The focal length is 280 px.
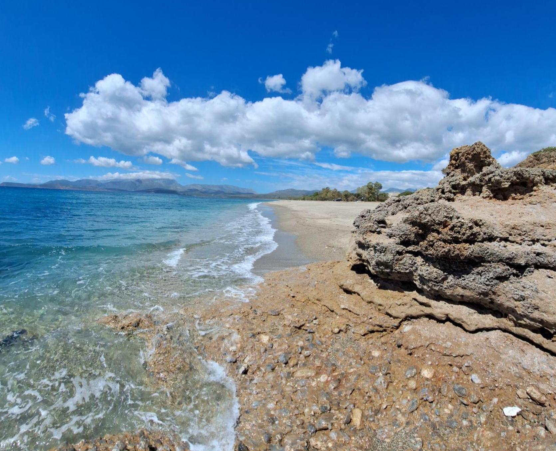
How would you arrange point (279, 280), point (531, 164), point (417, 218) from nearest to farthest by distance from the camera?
point (417, 218), point (531, 164), point (279, 280)

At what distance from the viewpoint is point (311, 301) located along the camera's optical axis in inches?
311

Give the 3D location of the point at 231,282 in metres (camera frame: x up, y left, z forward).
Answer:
(-2.17, 1.76, 10.81)

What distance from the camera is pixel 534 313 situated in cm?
443

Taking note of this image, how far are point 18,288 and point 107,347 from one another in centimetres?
659

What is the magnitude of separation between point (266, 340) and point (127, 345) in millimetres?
3291

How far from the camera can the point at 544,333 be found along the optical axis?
442 cm

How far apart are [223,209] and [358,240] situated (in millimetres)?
58576

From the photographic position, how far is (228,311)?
8.10m

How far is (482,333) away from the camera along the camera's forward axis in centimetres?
507

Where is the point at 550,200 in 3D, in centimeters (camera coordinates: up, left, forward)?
(48, -538, 525)

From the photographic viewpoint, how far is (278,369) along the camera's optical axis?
5.51m

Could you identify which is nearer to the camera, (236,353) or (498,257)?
(498,257)

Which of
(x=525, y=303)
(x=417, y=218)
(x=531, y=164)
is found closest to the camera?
(x=525, y=303)

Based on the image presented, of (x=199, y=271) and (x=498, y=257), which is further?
(x=199, y=271)

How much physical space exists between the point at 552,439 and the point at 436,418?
131 cm

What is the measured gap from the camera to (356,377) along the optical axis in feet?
16.6

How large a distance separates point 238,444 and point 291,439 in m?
0.77

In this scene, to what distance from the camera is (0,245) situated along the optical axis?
17.6 metres

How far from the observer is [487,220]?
17.5 ft

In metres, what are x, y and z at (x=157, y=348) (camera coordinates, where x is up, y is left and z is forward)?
(-2.81, 2.71, 6.54)

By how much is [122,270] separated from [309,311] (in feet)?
30.5

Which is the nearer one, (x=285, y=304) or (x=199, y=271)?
(x=285, y=304)
